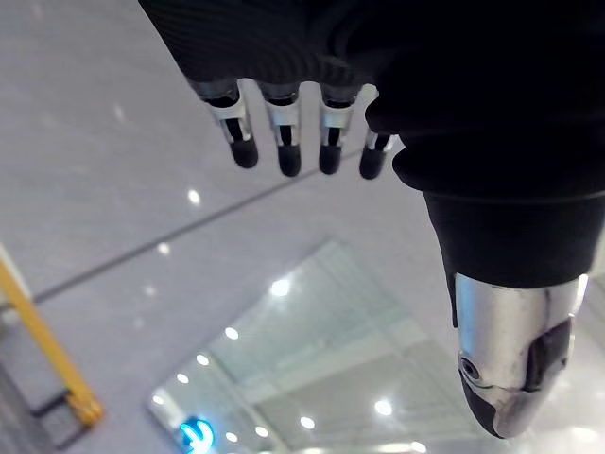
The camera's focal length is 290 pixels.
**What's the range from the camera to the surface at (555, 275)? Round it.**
It's 0.11 meters away.

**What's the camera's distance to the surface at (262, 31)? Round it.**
Depth: 0.06 meters.

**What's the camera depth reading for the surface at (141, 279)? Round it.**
Maybe 0.48 meters.

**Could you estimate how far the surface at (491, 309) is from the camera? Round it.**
0.10 meters from the camera.

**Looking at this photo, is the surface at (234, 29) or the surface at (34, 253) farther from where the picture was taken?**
I think the surface at (34, 253).

